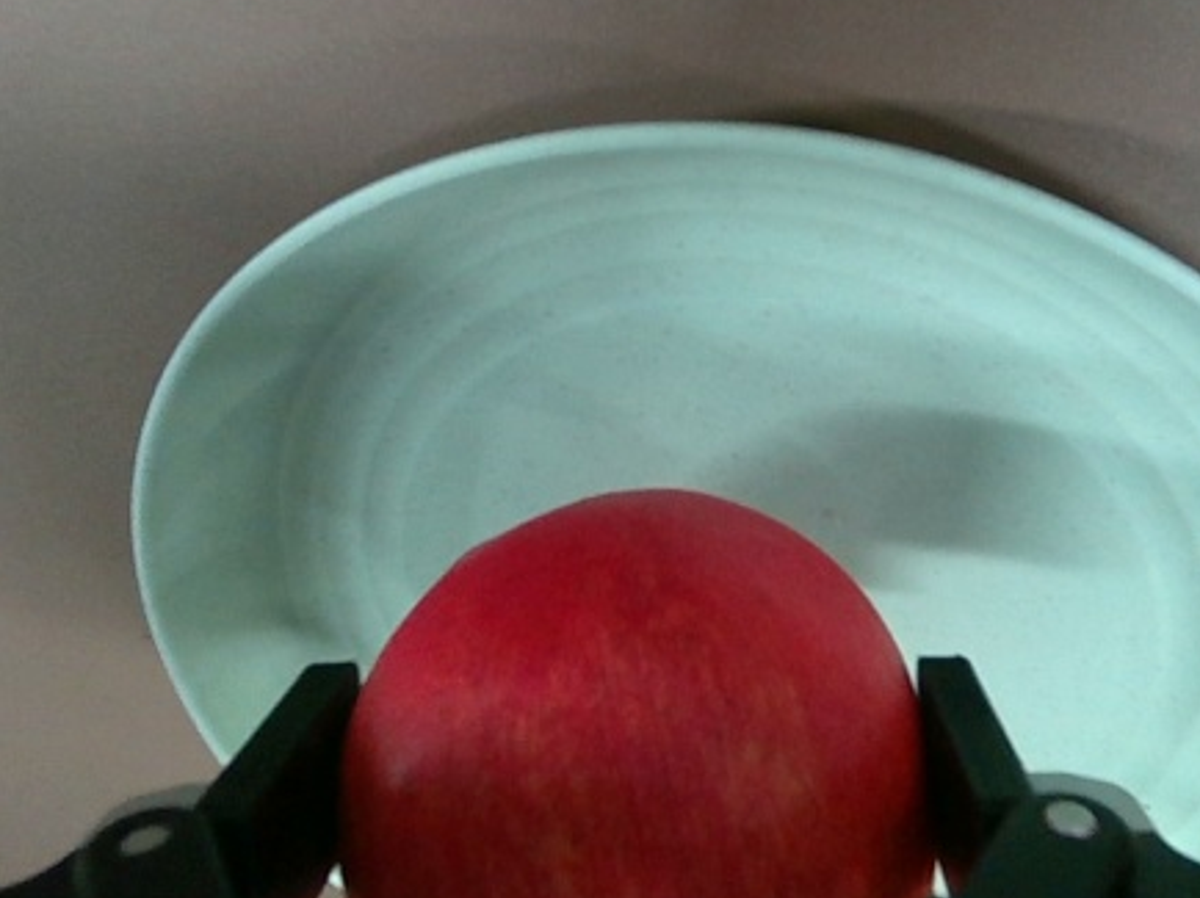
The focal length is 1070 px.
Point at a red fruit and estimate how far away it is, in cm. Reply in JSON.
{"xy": [634, 752], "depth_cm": 11.5}
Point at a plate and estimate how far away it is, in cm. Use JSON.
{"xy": [1088, 482], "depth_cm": 16.4}
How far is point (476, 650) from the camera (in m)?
0.13
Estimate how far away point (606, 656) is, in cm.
12.1
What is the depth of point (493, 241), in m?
0.16
